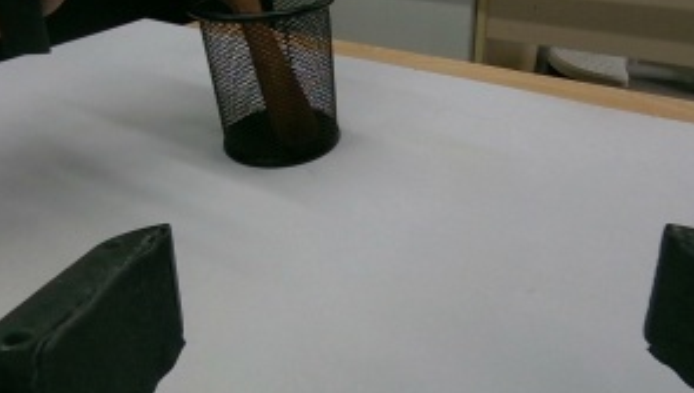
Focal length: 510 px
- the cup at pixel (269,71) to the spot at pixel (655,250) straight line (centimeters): 23.3
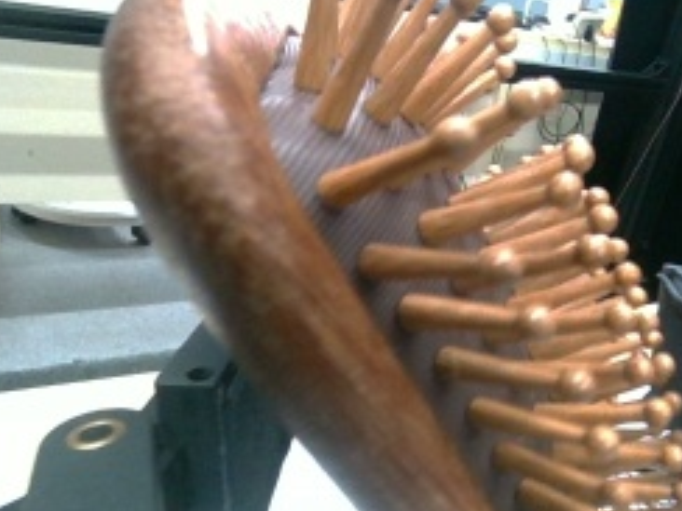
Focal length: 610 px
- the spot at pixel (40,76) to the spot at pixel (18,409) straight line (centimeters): 96.8
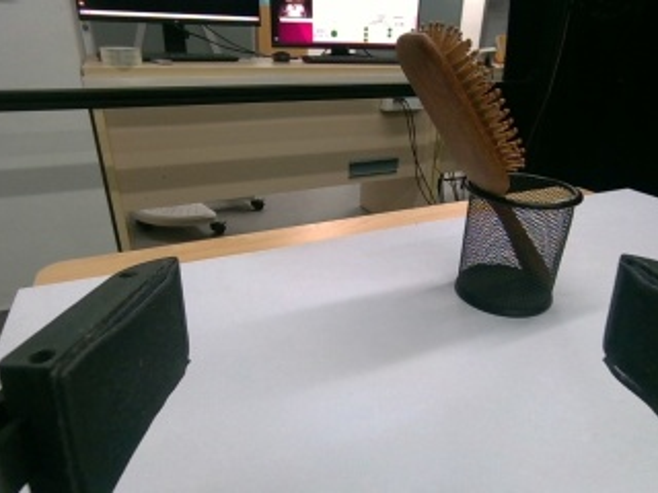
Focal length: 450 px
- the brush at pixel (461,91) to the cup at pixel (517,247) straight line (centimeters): 12.8
